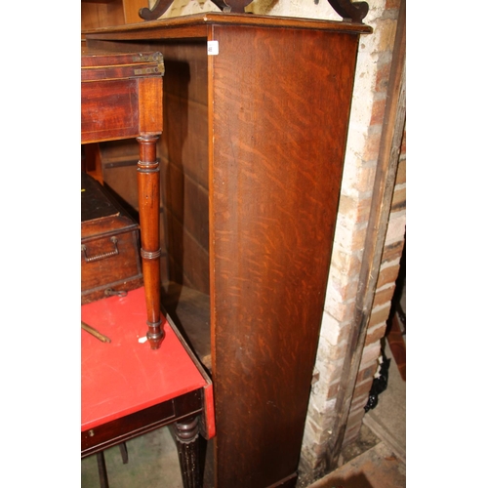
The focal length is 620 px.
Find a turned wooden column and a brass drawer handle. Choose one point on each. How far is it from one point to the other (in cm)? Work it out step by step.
Turned wooden column: pixel (150, 200), depth: about 144.5 cm
Brass drawer handle: pixel (102, 254), depth: about 181.5 cm
Difference in the image plane: about 23.7 cm
Depth difference = 181.5 - 144.5 = 37.0 cm
Distance = sqrt(difference in the image plane^2 + depth difference^2) = sqrt(23.7^2 + 37.0^2) = 43.9 cm
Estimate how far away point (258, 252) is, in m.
1.49
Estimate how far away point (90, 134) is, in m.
1.30
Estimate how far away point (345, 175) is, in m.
1.59
